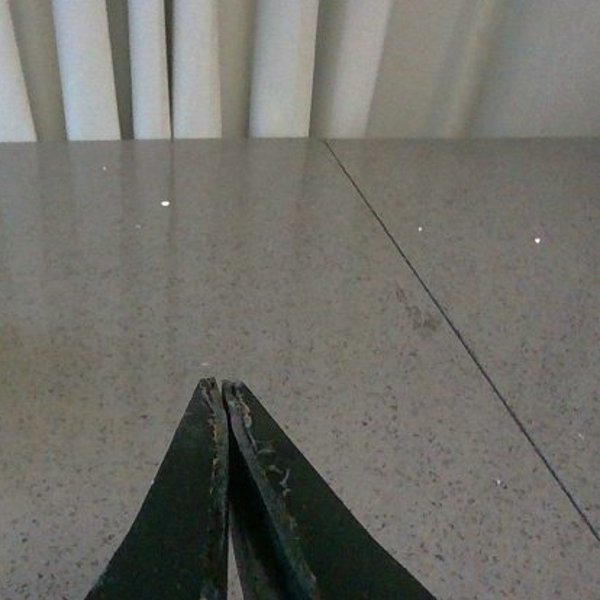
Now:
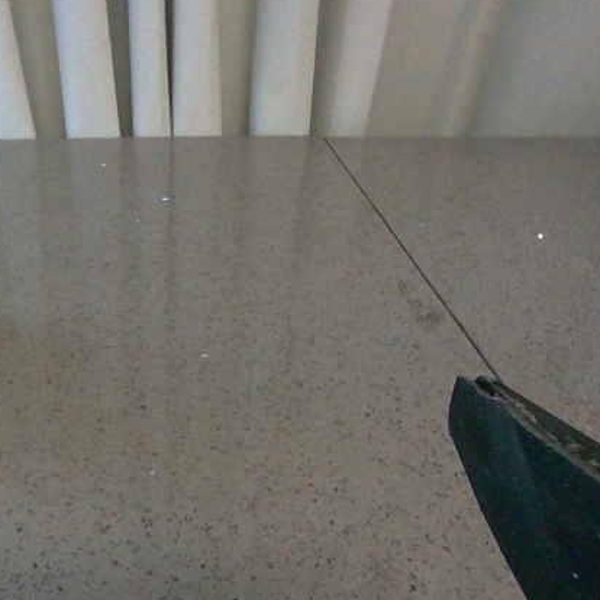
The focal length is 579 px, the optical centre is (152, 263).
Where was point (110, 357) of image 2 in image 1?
[112, 365]
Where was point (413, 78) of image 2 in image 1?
[413, 80]
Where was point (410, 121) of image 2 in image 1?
[410, 121]
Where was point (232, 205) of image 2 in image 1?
[232, 209]
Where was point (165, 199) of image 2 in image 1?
[166, 203]
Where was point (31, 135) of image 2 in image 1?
[32, 138]
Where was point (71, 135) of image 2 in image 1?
[72, 138]
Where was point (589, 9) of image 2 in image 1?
[588, 10]
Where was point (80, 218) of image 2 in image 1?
[81, 223]
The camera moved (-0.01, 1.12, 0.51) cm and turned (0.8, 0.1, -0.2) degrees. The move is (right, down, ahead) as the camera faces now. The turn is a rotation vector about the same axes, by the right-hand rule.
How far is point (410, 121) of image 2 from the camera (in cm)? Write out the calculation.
Match in image 1: (410, 121)
Lens distortion: small
Corrected for the turn = (410, 121) rotated by (-0.8, -0.1, 0.2) degrees = (408, 131)
Disparity in y = 131 - 121 = 10 px
Pixels from centre = 131 - 263 = -132 px
Depth = (focal length * move down - pixels from centre * move ahead) / disparity = (579 * 1.12 - (-132) * 0.51) / 10 = (648.48 - (-67.32)) / 10 = 715.8 / 10 = 71.6 cm
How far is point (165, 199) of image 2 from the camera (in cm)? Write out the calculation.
Match in image 1: (166, 203)
Lens distortion: small
Corrected for the turn = (166, 203) rotated by (-0.8, -0.1, 0.2) degrees = (165, 211)
Disparity in y = 211 - 199 = 12 px
Pixels from centre = 211 - 263 = -52 px
Depth = (focal length * move down - pixels from centre * move ahead) / disparity = (579 * 1.12 - (-52) * 0.51) / 12 = (648.48 - (-26.52)) / 12 = 675 / 12 = 56.2 cm
